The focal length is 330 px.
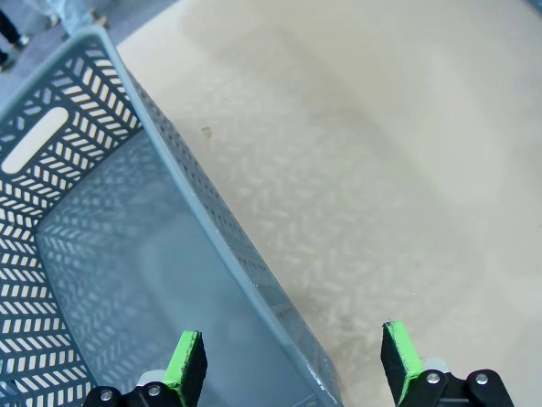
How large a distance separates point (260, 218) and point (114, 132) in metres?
0.158

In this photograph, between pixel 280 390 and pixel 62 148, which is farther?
pixel 62 148

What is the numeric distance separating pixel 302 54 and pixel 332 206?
14.9cm

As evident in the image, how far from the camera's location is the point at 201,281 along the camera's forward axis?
258 mm

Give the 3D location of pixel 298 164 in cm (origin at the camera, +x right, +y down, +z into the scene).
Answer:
(2.2, -3.2, 26.7)

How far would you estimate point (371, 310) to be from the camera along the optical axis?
0.231m

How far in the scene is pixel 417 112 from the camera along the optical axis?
0.848 feet

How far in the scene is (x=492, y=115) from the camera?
245 mm

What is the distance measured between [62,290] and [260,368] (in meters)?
0.212

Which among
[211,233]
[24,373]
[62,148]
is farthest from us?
[62,148]

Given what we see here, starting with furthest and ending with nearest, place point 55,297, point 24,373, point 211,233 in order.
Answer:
point 55,297
point 24,373
point 211,233

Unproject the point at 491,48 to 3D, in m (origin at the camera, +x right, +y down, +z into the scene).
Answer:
(0.224, -0.159, 0.259)

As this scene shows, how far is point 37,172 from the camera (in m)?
0.253

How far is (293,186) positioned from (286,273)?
0.069 m

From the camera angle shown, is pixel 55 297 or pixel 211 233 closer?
pixel 211 233

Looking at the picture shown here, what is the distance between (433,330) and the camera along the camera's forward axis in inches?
8.58

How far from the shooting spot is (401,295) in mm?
229

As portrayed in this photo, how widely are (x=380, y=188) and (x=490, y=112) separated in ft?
0.437

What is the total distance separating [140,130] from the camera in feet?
0.978

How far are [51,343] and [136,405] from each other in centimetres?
23.3

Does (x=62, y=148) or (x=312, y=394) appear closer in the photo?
(x=312, y=394)

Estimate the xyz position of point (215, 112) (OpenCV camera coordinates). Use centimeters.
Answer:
(-5.1, -8.3, 29.3)

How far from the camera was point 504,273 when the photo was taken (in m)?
0.216
